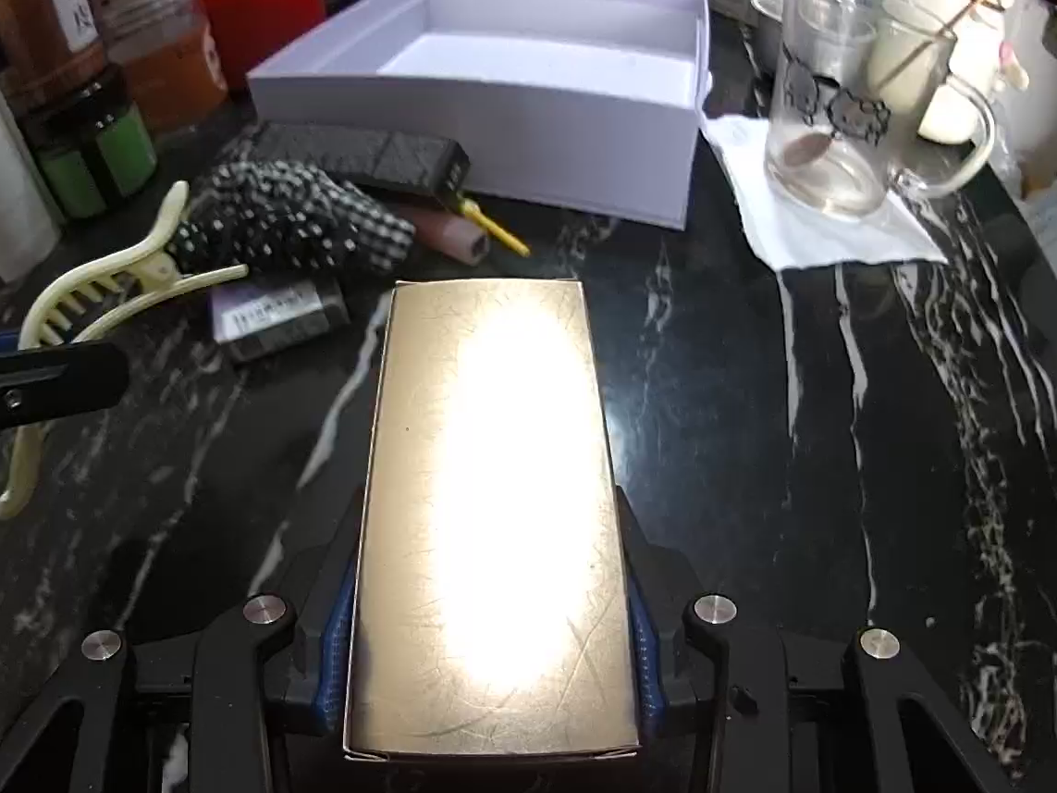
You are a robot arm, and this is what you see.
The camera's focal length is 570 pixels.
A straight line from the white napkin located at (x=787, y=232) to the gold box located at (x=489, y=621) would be 22.4 centimetres long.
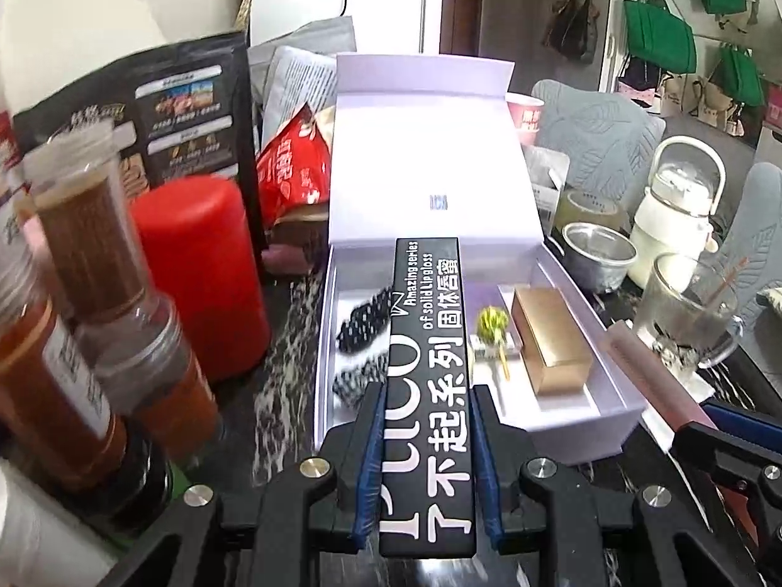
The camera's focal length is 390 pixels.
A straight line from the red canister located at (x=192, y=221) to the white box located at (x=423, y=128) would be 29.5 centimetres long.
